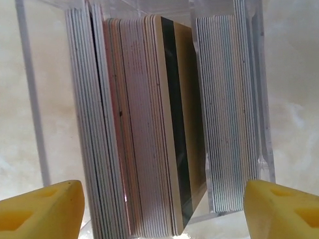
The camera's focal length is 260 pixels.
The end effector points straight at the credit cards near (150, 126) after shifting 0cm to the left and 2cm up.
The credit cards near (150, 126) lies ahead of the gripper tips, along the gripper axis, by 1cm.
